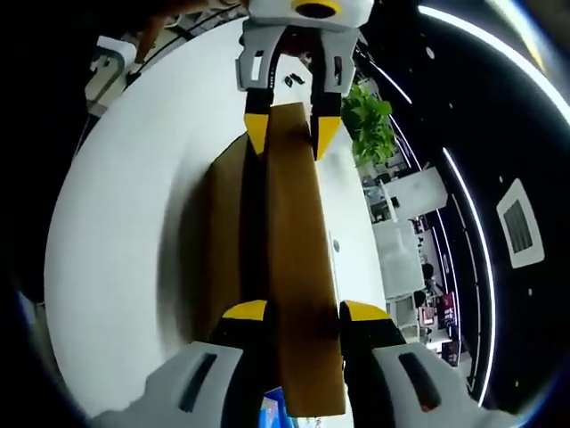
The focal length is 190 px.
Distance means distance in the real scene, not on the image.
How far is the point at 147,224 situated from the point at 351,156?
1264 millimetres

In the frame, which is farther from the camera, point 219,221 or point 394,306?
point 394,306

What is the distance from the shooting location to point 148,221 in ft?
0.534

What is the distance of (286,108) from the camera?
18.6 centimetres

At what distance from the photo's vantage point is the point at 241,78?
121mm

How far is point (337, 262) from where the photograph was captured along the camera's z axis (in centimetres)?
51.6

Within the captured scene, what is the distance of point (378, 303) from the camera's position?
0.747 m

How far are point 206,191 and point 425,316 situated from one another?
11.521ft

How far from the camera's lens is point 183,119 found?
23.3 centimetres

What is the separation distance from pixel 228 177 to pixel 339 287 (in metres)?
0.413

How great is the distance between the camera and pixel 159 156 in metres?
0.190

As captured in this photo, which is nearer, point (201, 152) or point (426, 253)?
point (201, 152)

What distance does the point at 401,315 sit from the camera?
75.81 inches

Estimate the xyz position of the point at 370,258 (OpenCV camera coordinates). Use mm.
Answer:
(333, 189, 822)

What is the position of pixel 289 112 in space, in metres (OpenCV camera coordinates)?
(-0.010, -0.114, 0.182)

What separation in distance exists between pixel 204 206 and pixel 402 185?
5817mm

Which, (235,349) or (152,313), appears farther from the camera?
(152,313)
